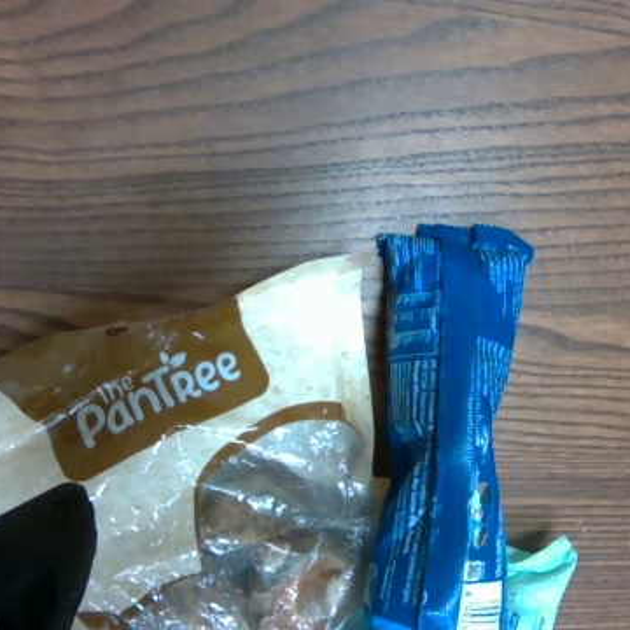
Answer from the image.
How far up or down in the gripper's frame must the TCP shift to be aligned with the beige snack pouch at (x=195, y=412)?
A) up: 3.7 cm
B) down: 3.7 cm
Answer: B) down: 3.7 cm
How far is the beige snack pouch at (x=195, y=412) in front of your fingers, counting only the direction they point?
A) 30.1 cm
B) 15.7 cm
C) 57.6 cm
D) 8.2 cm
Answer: D) 8.2 cm
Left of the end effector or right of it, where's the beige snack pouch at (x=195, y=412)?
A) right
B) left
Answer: B) left
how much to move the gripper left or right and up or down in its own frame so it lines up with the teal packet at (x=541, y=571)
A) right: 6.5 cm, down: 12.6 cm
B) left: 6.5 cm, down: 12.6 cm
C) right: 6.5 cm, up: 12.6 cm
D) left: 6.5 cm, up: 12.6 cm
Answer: A) right: 6.5 cm, down: 12.6 cm
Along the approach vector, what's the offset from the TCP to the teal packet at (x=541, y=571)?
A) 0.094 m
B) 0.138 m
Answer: A) 0.094 m
